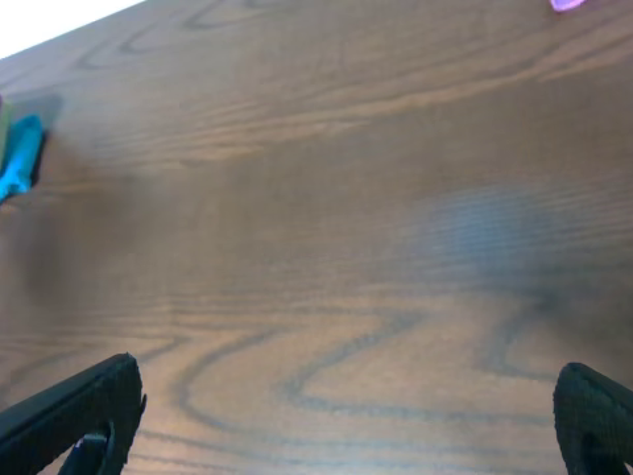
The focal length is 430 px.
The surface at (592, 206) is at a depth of 274mm.
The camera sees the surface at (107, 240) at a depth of 453mm.
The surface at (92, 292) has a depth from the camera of 429mm.
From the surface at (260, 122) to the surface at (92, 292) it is 234mm.
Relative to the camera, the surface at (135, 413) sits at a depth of 98mm.
